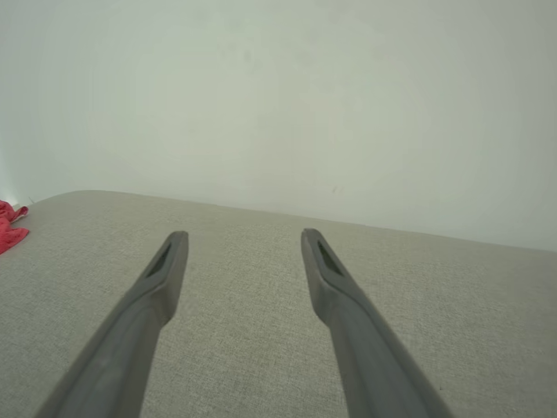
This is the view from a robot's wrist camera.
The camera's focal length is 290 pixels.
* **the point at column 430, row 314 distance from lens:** 9.9 inches
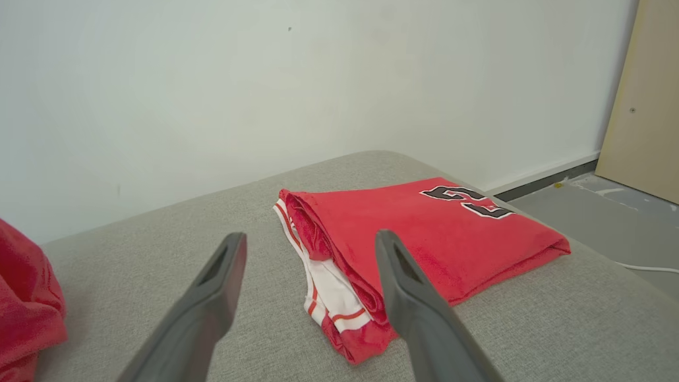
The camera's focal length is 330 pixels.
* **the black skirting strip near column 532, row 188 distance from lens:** 36.4 inches
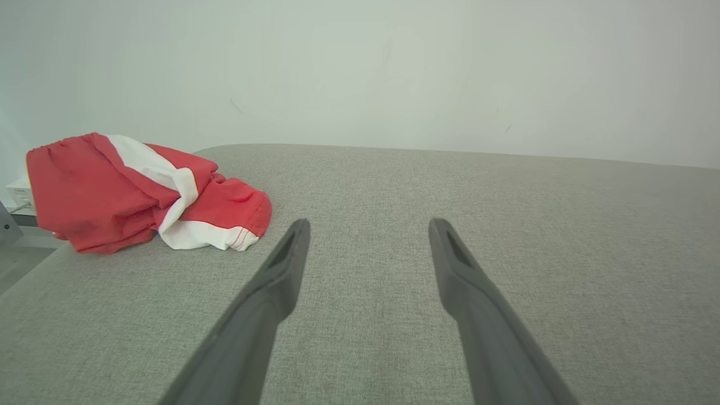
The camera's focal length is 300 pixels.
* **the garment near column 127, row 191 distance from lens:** 10.4 inches
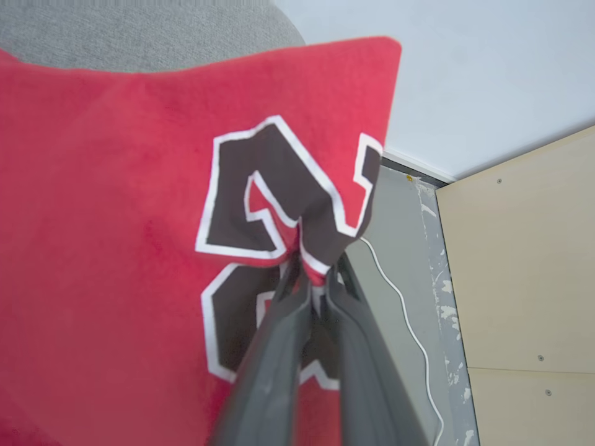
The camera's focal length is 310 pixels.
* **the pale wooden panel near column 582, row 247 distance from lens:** 25.3 inches
